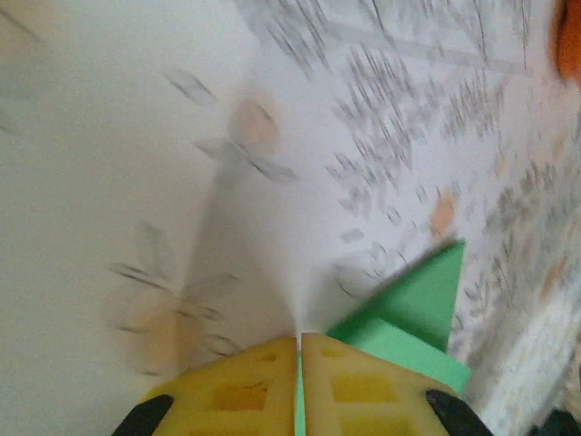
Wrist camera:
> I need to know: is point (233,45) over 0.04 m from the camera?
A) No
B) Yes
B
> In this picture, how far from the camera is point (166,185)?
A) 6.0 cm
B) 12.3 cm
A
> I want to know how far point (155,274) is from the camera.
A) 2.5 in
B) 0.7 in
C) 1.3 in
A
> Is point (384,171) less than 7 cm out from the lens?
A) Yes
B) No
B
